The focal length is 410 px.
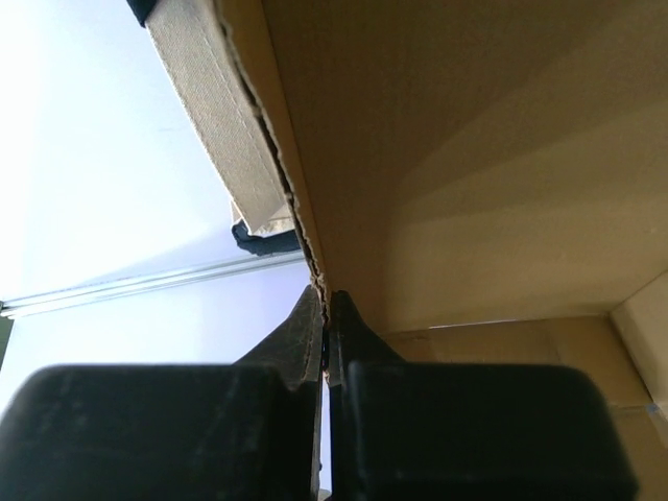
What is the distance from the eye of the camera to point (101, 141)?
0.57m

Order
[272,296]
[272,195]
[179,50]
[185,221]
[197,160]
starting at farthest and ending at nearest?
[272,296], [185,221], [197,160], [272,195], [179,50]

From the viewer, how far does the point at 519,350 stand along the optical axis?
0.844ft

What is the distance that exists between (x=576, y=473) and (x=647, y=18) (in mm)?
127

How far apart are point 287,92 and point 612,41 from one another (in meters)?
0.09

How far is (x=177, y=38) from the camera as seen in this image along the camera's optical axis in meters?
0.18

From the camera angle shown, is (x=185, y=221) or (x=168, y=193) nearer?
(x=168, y=193)

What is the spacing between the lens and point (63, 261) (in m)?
0.80

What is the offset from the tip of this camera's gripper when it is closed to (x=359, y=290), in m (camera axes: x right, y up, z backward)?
(0.016, -0.004, -0.074)

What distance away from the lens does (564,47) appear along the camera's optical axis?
11.4cm

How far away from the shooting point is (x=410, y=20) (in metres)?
0.11

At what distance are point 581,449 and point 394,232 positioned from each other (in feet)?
0.50

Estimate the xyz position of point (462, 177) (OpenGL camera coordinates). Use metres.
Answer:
(0.048, 0.027, -0.154)

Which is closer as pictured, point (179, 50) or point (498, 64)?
point (498, 64)

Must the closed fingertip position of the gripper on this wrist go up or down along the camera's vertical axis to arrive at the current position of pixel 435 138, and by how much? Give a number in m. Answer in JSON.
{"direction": "up", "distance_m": 0.056}

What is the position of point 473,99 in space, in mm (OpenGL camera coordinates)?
(43, 47, -127)

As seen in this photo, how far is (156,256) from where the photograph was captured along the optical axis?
33.32 inches

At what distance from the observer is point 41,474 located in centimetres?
2.9

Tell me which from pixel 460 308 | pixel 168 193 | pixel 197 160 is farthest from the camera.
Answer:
pixel 168 193

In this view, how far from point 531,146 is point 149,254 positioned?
82.7cm

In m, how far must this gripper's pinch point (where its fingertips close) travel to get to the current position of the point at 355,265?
0.06

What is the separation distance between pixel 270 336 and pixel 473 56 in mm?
95

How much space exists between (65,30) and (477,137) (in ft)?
1.65

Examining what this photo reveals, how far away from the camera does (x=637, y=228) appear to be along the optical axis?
184 mm

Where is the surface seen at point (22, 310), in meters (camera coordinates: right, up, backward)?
(-0.670, -0.129, -0.865)

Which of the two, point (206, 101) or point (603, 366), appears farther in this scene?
point (603, 366)

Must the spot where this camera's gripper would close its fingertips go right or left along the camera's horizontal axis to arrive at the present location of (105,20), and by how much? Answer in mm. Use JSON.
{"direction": "left", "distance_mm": 247}
